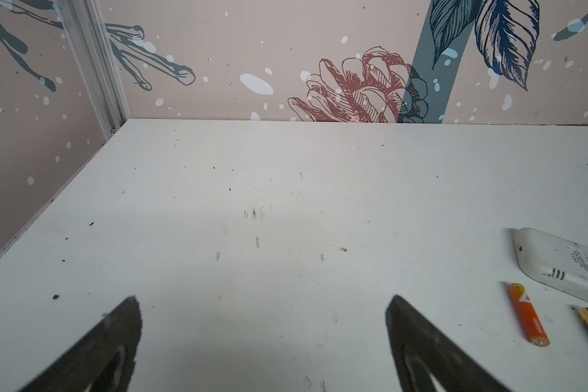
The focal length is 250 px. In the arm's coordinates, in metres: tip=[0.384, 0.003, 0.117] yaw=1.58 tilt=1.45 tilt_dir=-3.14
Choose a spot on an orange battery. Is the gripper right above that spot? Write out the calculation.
Orange battery: pixel (526, 313)
Going straight down, the gripper lands: below the picture
Gap right in the picture ≈ 0.208 m
Gap up in the picture ≈ 0.047 m
Picture right, in the arm's axes = (cos(yaw), sin(yaw)) = (cos(1.58), sin(1.58)) = (-0.009, 1.000)
Picture up, in the arm's axes = (-sin(yaw), cos(yaw)) = (-1.000, -0.009)
Move = gap right · picture right + gap up · picture up = 0.208 · (-0.009, 1.000) + 0.047 · (-1.000, -0.009) = (-0.049, 0.208) m
Target = tip + move = (0.384, 0.003) + (-0.049, 0.208) = (0.335, 0.211) m
Length of the move = √((-0.049)² + 0.208²) = 0.214 m
Lined up (within 0.02 m)? 0.214 ≥ 0.02, so no
